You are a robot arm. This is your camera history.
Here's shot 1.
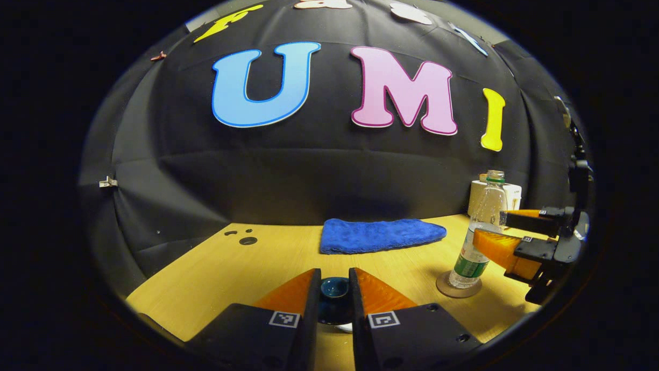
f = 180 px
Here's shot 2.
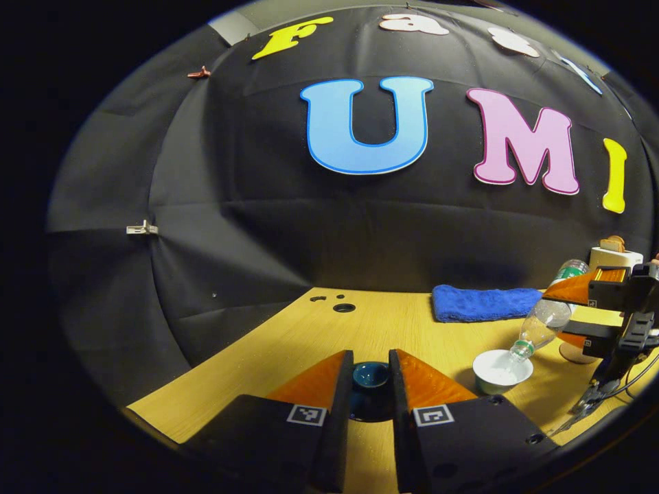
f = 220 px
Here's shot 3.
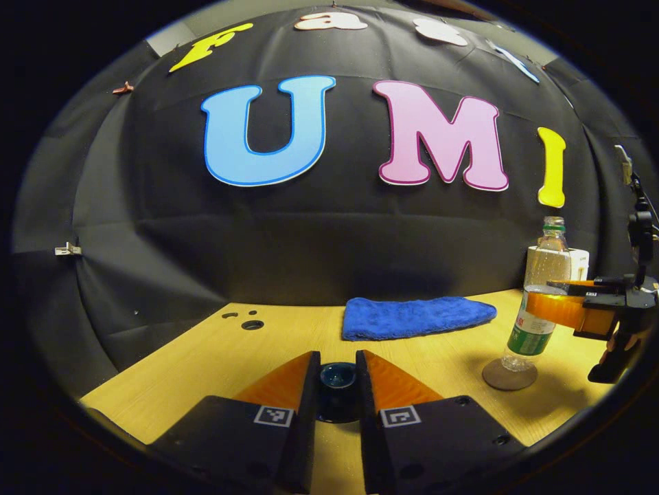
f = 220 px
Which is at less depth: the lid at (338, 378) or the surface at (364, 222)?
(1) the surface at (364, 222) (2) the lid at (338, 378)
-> (2)
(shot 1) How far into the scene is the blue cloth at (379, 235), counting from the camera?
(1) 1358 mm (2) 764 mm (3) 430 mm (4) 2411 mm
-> (3)
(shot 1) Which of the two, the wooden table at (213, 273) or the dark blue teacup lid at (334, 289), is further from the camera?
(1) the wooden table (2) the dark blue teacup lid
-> (1)
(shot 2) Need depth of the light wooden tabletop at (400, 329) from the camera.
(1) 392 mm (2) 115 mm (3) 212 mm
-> (1)
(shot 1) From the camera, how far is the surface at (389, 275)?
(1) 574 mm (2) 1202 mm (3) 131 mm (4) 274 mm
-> (4)
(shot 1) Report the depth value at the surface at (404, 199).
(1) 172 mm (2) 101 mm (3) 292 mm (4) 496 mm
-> (4)
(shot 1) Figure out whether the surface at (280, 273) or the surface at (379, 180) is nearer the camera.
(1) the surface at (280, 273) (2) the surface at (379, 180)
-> (1)
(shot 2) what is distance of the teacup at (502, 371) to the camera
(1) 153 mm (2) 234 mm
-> (1)
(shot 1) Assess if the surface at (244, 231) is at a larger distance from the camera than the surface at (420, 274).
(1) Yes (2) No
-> (1)
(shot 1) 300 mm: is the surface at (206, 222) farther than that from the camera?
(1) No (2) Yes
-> (2)
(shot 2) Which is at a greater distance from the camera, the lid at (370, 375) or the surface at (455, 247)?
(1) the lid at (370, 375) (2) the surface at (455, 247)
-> (2)
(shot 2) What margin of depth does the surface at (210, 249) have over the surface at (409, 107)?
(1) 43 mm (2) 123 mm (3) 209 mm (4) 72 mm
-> (3)
